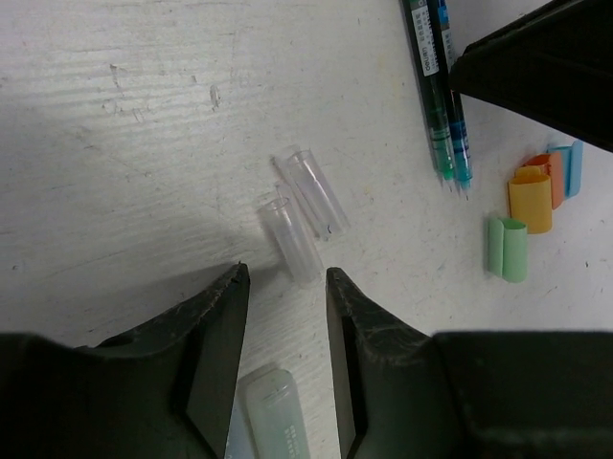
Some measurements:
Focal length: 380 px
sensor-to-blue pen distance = 18.2cm
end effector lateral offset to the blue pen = 7.5cm right
